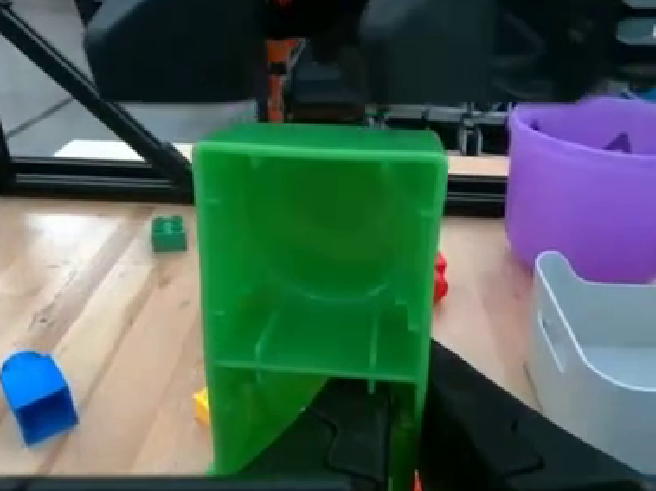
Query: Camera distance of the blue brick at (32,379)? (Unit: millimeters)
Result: 338 mm
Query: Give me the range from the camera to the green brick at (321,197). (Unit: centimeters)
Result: 8 cm
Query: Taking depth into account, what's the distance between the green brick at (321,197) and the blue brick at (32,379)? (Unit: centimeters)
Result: 32 cm
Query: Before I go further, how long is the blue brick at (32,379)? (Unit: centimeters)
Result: 6 cm
